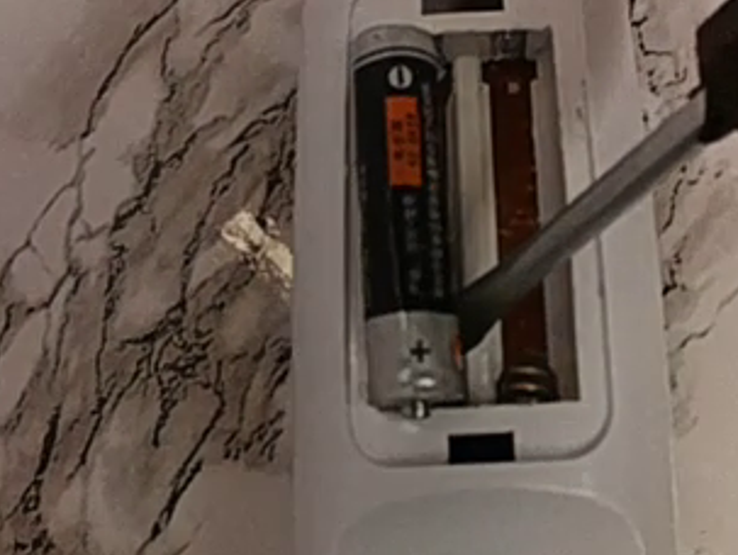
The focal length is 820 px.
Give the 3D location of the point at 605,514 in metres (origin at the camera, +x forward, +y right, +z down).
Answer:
(0.078, 0.024, 0.024)

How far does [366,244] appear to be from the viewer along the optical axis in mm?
86

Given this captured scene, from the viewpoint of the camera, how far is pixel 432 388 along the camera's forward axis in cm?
8.3

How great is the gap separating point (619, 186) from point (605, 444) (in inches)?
1.07

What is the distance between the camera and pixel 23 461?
0.483 ft

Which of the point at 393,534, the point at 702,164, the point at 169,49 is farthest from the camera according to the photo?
the point at 169,49

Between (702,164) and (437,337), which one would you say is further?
(702,164)

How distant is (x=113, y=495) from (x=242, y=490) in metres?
0.025

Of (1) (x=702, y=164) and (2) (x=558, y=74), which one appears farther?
(1) (x=702, y=164)

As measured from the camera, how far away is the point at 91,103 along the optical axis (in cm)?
16.2

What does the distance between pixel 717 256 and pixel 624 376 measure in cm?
6.5

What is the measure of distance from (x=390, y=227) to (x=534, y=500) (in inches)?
1.24

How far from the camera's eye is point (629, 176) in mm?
71

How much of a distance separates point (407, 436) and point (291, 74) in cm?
9.3

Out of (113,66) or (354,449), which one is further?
(113,66)

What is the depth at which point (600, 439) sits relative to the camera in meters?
0.081

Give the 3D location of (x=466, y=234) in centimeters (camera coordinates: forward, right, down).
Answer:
(9.3, 1.1, -0.5)

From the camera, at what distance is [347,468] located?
0.277 ft

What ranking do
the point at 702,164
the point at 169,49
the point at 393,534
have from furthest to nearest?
the point at 169,49, the point at 702,164, the point at 393,534

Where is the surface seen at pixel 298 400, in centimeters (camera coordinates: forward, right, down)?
(9.1, -0.8, 1.4)

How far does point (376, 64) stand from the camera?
91 millimetres

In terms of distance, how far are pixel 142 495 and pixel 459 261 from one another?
0.083 m

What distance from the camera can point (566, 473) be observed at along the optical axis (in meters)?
0.080
